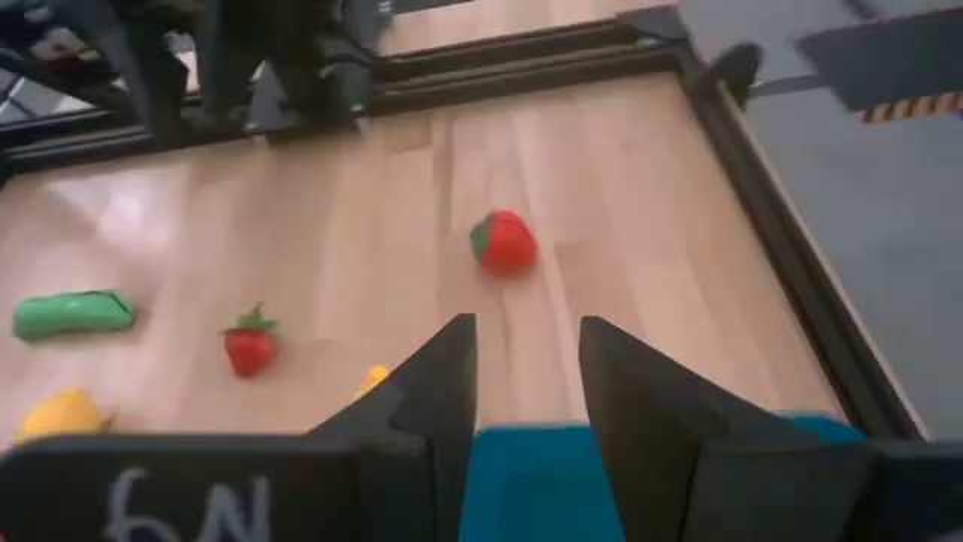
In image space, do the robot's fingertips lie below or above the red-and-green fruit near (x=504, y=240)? below
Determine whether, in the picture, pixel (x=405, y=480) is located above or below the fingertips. below
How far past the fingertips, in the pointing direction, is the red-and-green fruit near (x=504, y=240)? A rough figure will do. 23 centimetres
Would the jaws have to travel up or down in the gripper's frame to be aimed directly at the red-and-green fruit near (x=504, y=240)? down
